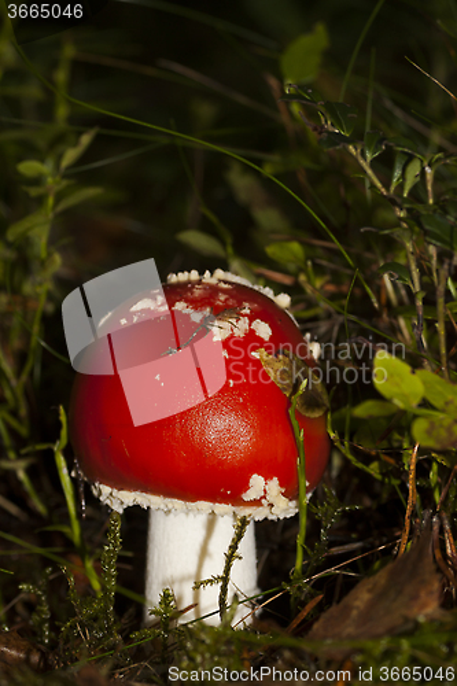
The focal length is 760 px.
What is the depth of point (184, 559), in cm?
20.3
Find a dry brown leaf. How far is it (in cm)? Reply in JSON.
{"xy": [384, 601], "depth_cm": 15.2}
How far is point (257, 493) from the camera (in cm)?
17.8
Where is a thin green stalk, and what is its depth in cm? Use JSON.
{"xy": [299, 485], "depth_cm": 18.0}
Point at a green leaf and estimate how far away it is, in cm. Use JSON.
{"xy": [297, 382], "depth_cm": 18.4}
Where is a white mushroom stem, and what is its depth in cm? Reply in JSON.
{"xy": [196, 561], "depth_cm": 20.2}
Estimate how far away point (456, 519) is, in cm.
17.7
